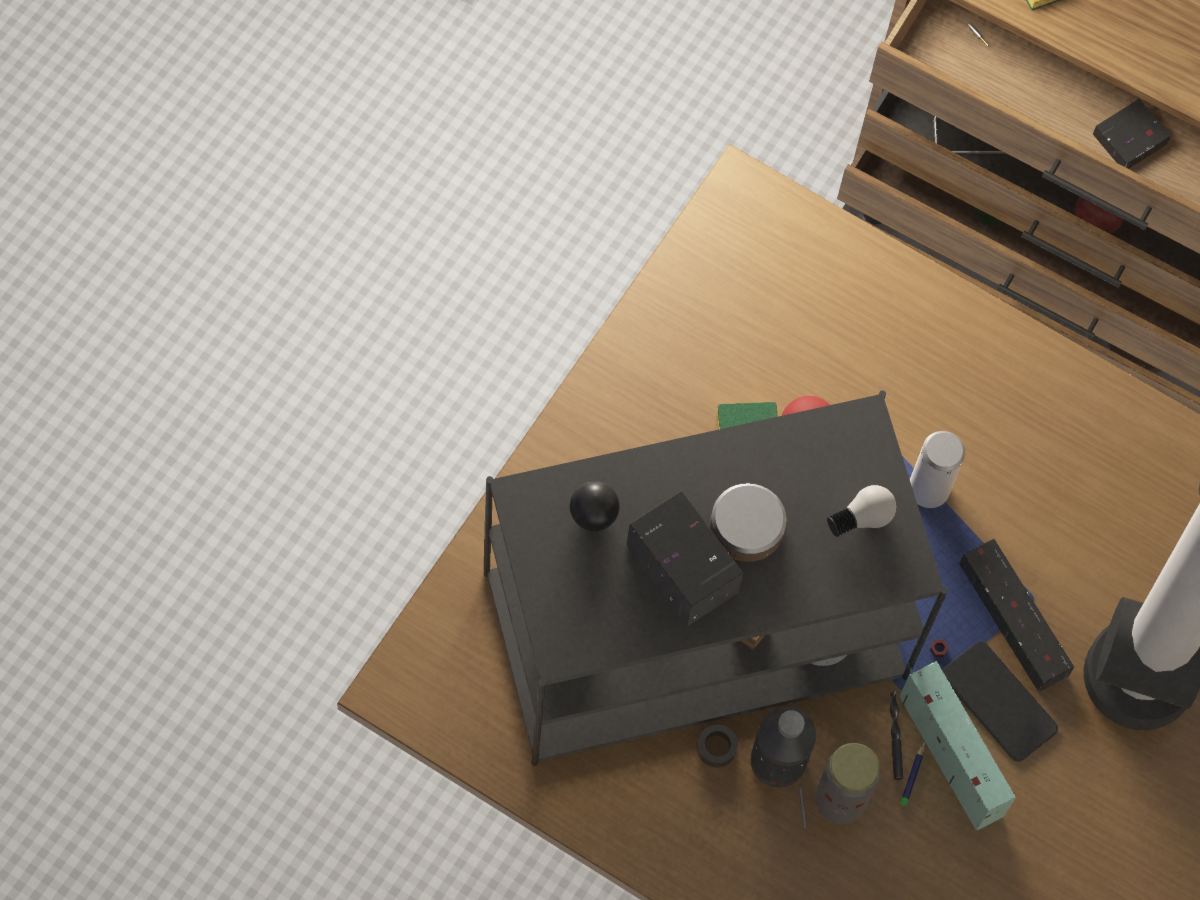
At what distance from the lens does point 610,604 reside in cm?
339.2

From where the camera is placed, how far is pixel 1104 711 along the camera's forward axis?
3.690 meters

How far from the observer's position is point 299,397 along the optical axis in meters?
4.813

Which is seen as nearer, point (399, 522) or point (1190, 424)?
point (1190, 424)

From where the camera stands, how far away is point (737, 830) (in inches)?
142.79

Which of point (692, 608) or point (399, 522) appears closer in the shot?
point (692, 608)

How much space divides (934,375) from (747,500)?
1.803 ft

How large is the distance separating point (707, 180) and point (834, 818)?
0.881 m

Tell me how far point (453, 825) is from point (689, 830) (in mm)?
997

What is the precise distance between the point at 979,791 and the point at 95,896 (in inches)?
60.67

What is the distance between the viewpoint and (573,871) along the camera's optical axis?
14.894 feet

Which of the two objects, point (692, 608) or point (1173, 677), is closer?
point (692, 608)

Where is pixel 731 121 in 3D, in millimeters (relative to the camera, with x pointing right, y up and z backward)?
(220, 550, -5039)

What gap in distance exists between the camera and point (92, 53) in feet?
16.511

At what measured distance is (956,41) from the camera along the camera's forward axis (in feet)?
14.845

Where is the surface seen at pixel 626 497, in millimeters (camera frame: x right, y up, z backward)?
(30, -54, -3442)

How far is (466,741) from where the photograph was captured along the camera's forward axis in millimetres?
3653
